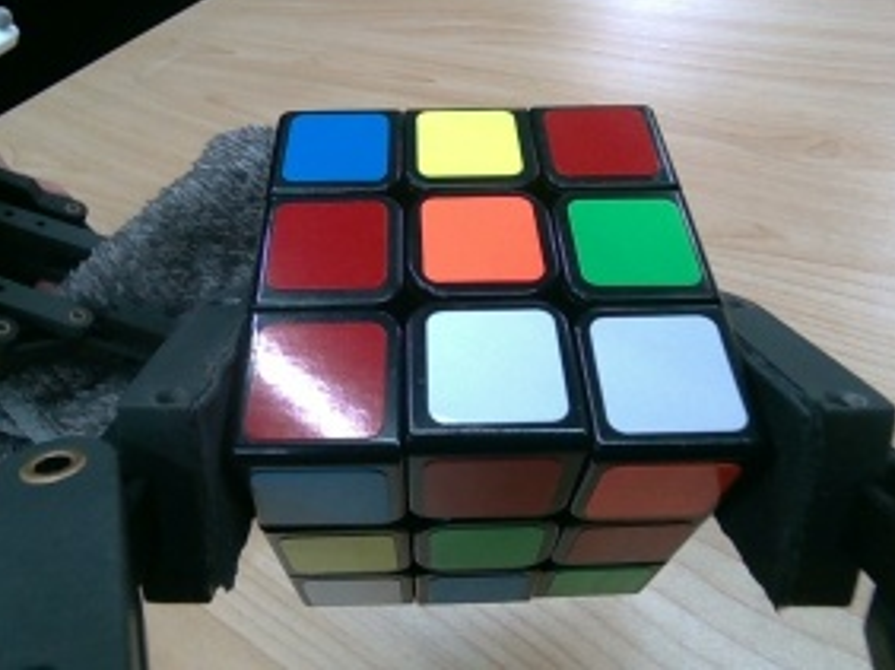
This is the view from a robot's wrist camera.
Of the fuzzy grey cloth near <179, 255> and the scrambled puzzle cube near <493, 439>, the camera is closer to the scrambled puzzle cube.
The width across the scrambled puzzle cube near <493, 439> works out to 6 cm.
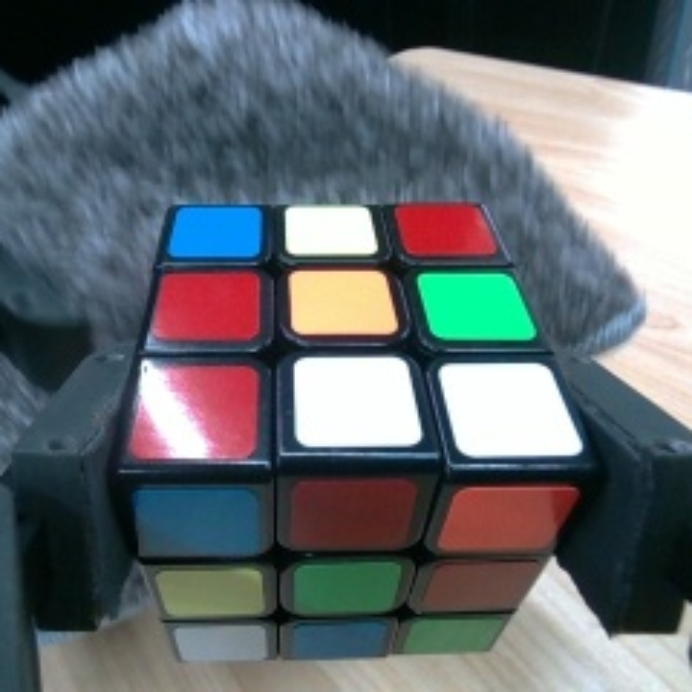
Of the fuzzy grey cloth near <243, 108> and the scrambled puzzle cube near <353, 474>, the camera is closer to the scrambled puzzle cube.
